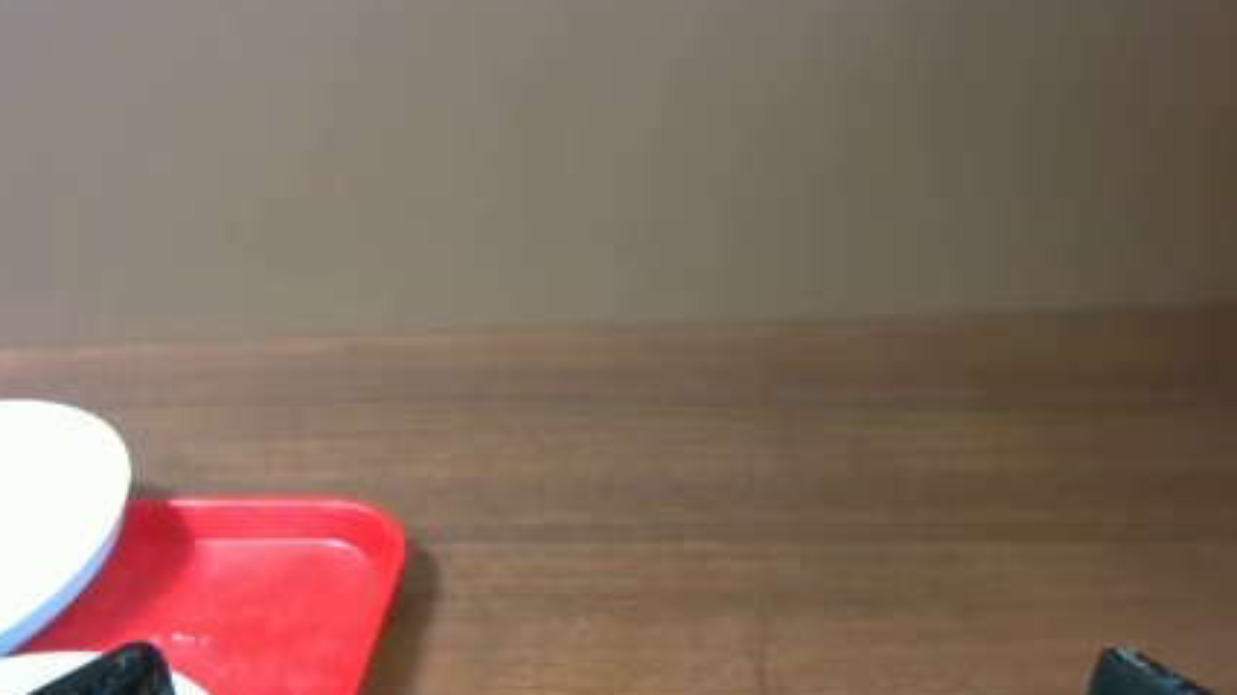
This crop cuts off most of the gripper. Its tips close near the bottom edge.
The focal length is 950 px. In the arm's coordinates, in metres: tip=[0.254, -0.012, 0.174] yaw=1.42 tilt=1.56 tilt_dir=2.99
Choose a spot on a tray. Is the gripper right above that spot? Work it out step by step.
Tray: at (275, 594)
Going straight down, the gripper lands: below the picture
Offset right in the picture ≈ -0.151 m
Offset up in the picture ≈ 0.235 m
Picture right, in the arm's axes = (cos(yaw), sin(yaw)) = (cos(1.42), sin(1.42)) = (0.150, 0.989)
Picture up, in the arm's axes = (-sin(yaw), cos(yaw)) = (-0.989, 0.150)
Move = offset right × picture right + offset up × picture up = -0.151 × (0.150, 0.989) + 0.235 × (-0.989, 0.150) = (-0.255, -0.114) m
Target = tip + move = (0.254, -0.012) + (-0.255, -0.114) = (-0.001, -0.126) m
Distance to move = √((-0.255)² + (-0.114)²) = 0.279 m
Lined up (within 0.02 m)? 0.279 ≥ 0.02, so no
